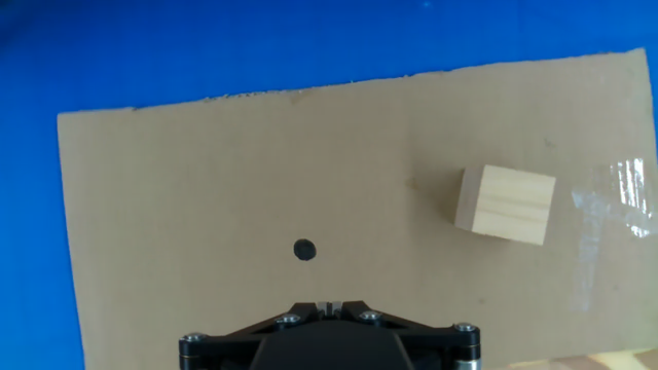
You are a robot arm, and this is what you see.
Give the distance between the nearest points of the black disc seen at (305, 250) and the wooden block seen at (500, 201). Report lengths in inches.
5.3
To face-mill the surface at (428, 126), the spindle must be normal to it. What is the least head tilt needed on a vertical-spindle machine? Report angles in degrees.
0
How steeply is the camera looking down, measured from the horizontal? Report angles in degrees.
89
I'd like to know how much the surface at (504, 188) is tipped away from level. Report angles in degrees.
1
